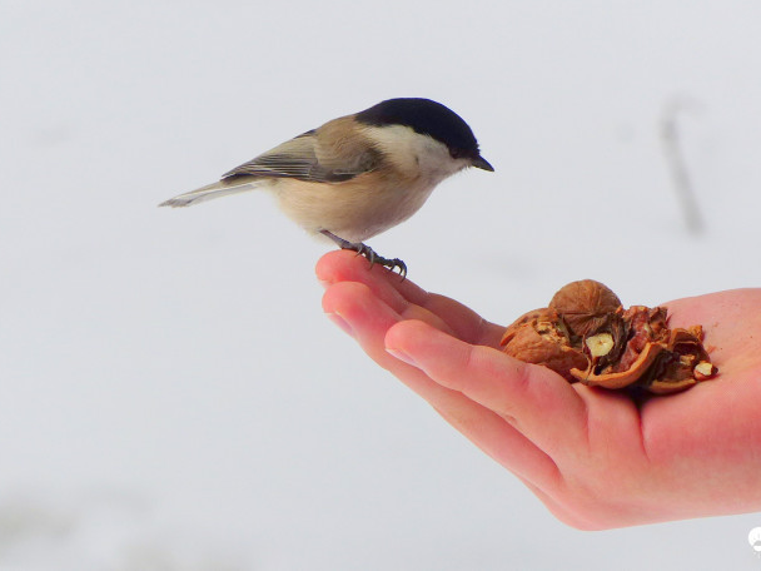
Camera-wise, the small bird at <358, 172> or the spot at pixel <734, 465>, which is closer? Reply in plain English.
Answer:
The nearer to the camera, of the small bird at <358, 172> and the spot at pixel <734, 465>, is the spot at pixel <734, 465>.
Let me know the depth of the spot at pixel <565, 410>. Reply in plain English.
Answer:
The spot at pixel <565, 410> is at a depth of 15.3 in.
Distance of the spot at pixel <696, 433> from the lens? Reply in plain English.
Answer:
The scene depth at the spot at pixel <696, 433> is 15.0 in.
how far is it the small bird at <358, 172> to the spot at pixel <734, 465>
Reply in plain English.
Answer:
distance from the small bird at <358, 172> to the spot at pixel <734, 465> is roughly 6.4 in
